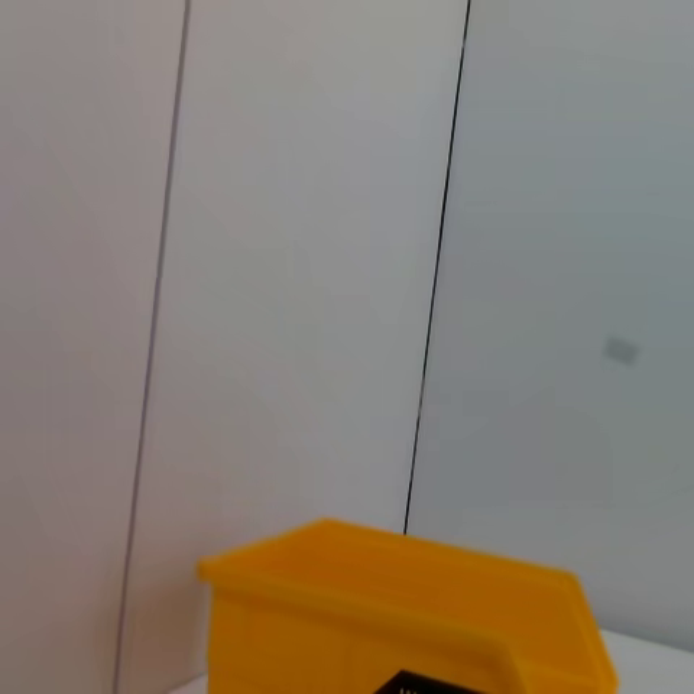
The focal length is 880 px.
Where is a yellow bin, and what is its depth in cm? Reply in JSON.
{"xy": [333, 607], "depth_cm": 45.8}
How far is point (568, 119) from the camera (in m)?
0.872
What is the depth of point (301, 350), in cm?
69.4
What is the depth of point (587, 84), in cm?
86.7
